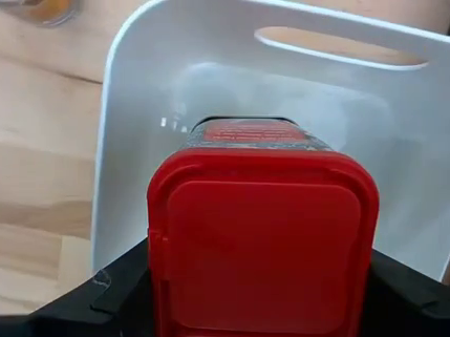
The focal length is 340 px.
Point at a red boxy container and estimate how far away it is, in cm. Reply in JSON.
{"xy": [263, 201], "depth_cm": 6.7}
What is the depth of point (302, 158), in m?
0.066
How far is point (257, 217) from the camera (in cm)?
6.8
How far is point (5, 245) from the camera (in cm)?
19.3
